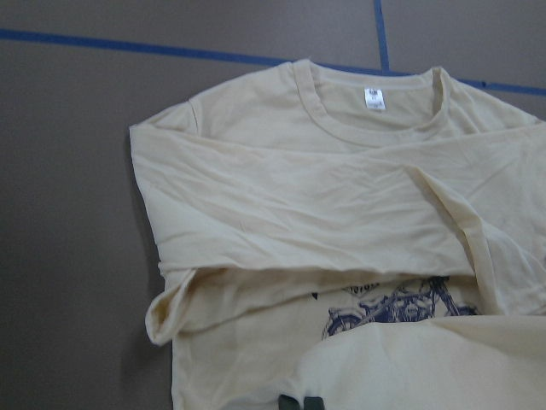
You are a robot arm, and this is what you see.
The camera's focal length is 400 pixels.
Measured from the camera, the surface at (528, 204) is 17.5 inches away.
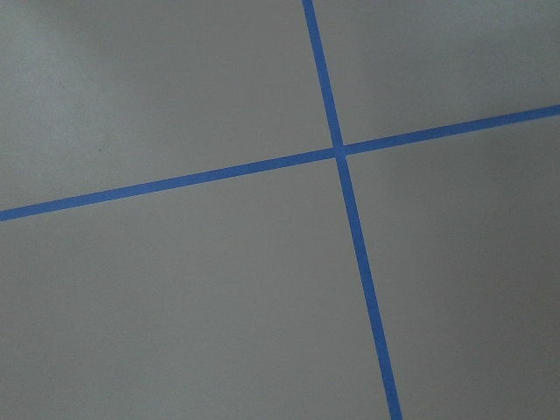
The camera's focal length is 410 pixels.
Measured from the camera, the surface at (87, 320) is 14.8 inches away.
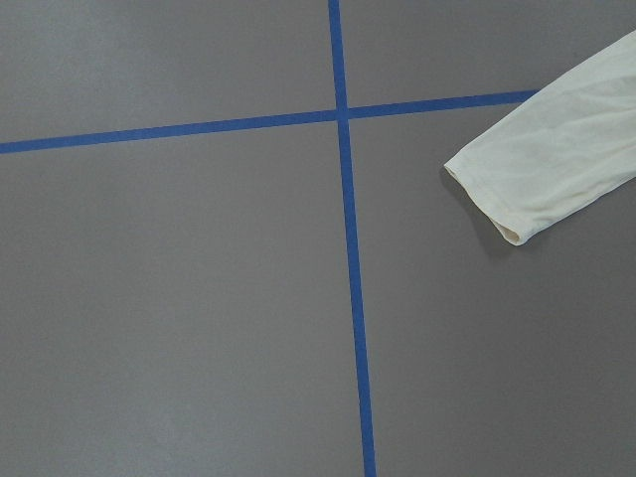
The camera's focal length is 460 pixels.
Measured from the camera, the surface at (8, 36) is 17.5 inches away.
